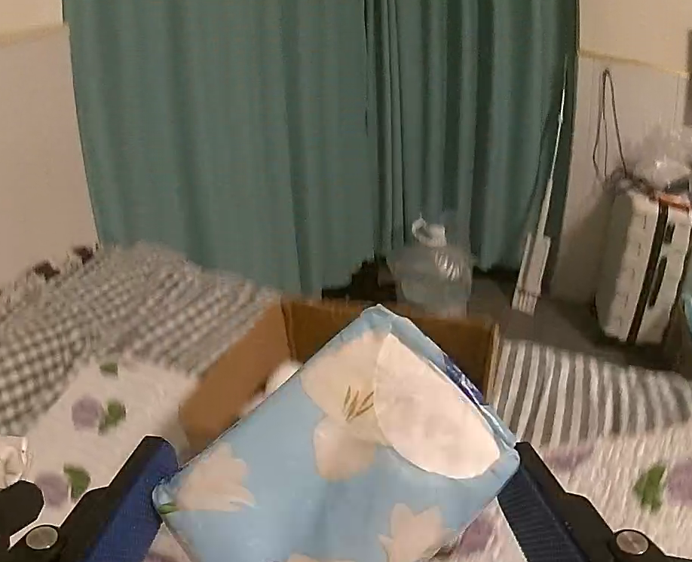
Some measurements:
From the viewpoint of this photo, pixel (460, 102) is 1.99m away.
Seen from the camera, pixel (83, 267) lies further off than pixel (379, 452) by about 0.68m.
Between pixel (629, 270) and pixel (599, 142), the nearer to the camera turns out to be pixel (629, 270).
Relative to the camera, pixel (690, 154) sits at a depth of 1.41m.
The camera is separated from pixel (418, 274) by 1.62m.
